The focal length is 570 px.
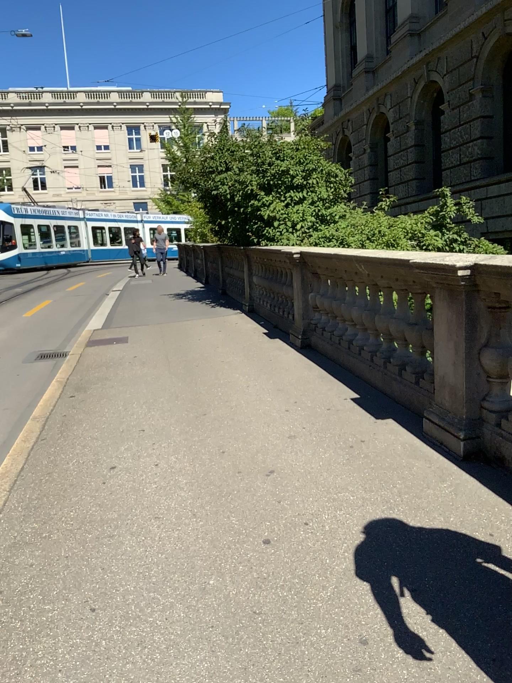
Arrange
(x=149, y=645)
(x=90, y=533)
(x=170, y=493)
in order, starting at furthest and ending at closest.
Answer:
(x=170, y=493)
(x=90, y=533)
(x=149, y=645)

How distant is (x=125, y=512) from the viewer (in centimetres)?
278

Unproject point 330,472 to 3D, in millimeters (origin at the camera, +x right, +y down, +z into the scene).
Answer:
(395, 711, 3051)

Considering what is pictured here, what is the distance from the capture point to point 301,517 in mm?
2605

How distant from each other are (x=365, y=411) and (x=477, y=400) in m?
1.12

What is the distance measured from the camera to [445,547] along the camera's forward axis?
2.30 m

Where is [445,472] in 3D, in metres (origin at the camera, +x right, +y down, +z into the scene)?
(0.97, 0.69, 2.94)

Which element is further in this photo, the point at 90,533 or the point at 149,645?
the point at 90,533

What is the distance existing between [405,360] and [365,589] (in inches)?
87.2

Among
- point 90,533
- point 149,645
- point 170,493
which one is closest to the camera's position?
point 149,645

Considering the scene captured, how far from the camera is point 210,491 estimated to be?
2.94 m

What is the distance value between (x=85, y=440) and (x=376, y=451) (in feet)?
6.19

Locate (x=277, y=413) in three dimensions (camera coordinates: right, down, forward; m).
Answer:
(0.15, 0.53, 4.10)

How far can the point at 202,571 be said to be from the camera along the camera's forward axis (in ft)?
7.40

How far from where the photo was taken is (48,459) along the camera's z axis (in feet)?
11.5

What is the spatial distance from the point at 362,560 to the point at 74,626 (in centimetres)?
109

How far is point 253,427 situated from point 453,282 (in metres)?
1.61

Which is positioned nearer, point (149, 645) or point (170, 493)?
point (149, 645)

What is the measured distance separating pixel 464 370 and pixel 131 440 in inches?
83.5

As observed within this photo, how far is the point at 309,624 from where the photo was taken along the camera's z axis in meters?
1.91

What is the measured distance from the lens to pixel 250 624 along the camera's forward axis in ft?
6.34

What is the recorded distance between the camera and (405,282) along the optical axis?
3.83 metres
